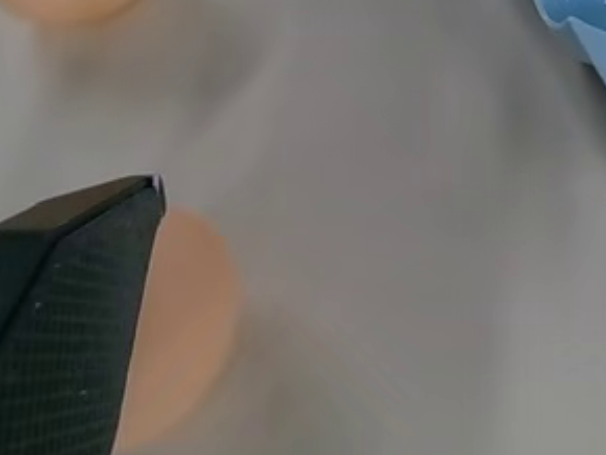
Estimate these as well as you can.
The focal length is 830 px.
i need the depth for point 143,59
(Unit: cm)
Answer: 23.8
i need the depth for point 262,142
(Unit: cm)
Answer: 22.2
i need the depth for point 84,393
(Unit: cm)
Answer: 8.2
